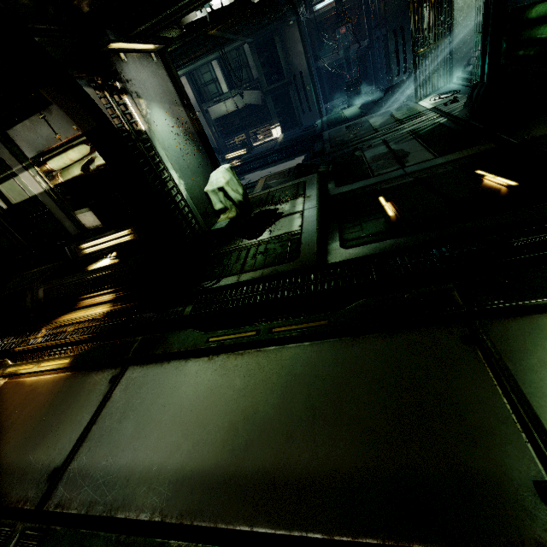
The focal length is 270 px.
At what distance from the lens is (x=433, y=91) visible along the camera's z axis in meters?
10.3

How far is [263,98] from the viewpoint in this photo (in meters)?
14.6

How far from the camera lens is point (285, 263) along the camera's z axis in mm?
3787

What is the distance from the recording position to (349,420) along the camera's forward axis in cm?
194

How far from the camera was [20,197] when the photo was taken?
662 centimetres

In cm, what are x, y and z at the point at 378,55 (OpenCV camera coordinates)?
(598, -1247, 1562)

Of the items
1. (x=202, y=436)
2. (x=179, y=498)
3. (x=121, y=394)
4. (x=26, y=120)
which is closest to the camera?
(x=179, y=498)

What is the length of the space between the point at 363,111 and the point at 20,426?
14645mm

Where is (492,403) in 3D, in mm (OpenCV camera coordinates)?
(1374, 817, 1714)

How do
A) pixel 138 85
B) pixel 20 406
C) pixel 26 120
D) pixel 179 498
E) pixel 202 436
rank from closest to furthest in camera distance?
1. pixel 179 498
2. pixel 202 436
3. pixel 20 406
4. pixel 138 85
5. pixel 26 120

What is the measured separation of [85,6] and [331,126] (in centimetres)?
1076

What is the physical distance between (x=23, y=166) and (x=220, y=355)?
22.2 feet

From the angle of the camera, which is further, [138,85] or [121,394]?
[138,85]

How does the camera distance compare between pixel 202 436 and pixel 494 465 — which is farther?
pixel 202 436

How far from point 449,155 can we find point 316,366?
6.09m

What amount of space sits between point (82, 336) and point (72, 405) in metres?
1.36

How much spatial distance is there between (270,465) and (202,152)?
19.2ft

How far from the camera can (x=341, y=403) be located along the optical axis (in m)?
2.04

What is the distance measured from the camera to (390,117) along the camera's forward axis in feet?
32.8

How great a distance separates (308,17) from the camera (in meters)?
15.1

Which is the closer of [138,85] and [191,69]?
[138,85]

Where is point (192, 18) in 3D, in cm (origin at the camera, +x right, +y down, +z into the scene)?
(-192, -606, 650)

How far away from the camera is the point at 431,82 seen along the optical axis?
34.9 ft
